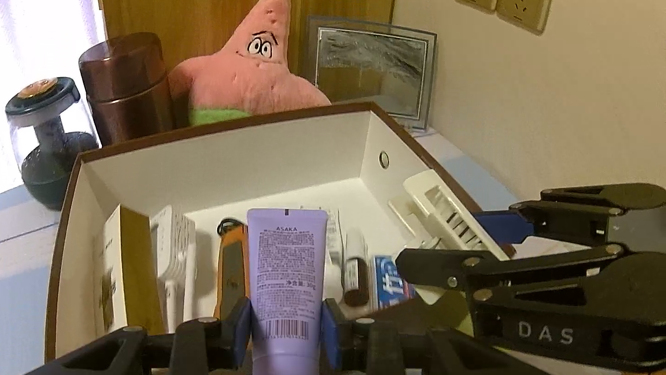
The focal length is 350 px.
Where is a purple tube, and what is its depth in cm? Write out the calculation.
Location: (287, 270)
Endpoints: (251, 303), (321, 303)
Size in the image = 321 − 251 = 70 px
Physical size ≈ 3.1 cm
Distance from the camera = focal length × physical size ÷ size in the image = 350 × 3.1 ÷ 70 = 15.5 cm
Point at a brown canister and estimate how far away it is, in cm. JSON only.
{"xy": [127, 81], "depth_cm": 34.6}
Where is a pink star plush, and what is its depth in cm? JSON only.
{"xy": [261, 68], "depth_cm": 41.6}
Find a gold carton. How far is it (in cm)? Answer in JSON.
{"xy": [129, 266], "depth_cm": 26.7}
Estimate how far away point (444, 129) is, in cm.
56.1
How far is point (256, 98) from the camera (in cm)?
41.3
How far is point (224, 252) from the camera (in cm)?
31.9
